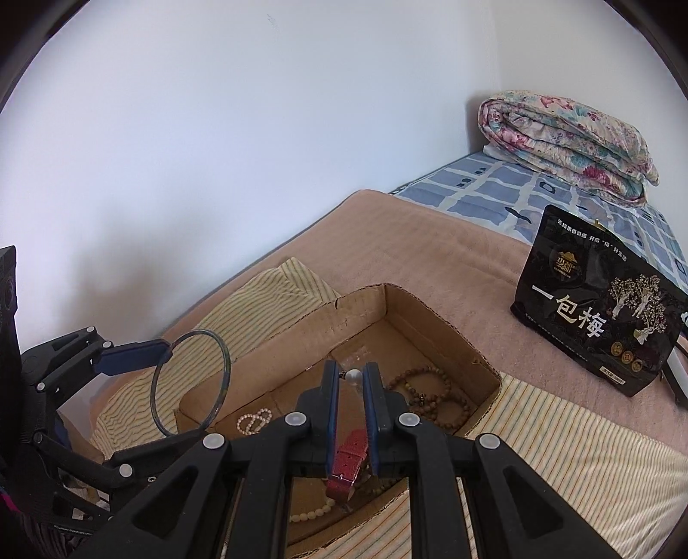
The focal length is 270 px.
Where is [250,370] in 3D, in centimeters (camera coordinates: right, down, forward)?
(-9.6, 7.2, 24.6)

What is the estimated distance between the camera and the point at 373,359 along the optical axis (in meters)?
0.279

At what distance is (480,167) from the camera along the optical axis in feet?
2.456

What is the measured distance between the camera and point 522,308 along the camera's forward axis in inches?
11.29

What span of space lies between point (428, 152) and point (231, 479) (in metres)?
0.850

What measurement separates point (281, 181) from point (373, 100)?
0.294 metres

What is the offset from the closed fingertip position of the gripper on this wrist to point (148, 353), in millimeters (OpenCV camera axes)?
(-131, -1, 7)

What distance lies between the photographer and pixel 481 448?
6.3 centimetres

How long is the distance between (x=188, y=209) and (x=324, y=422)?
0.392 m

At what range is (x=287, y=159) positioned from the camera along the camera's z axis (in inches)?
16.43

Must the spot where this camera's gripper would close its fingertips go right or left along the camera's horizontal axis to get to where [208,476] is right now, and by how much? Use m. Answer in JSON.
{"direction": "left", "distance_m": 0.038}

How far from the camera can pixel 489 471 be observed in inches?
2.11

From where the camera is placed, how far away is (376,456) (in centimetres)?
7.0

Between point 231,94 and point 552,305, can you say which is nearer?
point 552,305

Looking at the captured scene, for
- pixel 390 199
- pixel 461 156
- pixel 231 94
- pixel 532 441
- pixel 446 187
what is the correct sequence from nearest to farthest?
pixel 532 441, pixel 231 94, pixel 390 199, pixel 446 187, pixel 461 156

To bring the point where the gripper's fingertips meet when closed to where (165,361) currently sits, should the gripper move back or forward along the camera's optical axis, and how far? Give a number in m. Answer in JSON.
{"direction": "forward", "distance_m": 0.019}

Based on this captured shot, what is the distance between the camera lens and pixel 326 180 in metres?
0.500

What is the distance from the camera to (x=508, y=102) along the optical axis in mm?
592

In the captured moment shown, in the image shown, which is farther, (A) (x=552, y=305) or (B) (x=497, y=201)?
(B) (x=497, y=201)

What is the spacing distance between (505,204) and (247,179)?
1.846 ft

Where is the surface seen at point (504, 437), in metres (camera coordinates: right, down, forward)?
(0.154, 0.135, 0.199)

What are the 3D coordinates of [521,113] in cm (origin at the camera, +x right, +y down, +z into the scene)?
(61.0, -64.7, 59.6)

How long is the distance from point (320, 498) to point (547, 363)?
288mm

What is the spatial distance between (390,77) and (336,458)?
2.337 ft

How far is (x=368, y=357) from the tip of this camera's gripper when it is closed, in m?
0.157

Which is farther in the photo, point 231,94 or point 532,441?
point 231,94

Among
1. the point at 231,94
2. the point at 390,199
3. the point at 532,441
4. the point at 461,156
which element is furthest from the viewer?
the point at 461,156
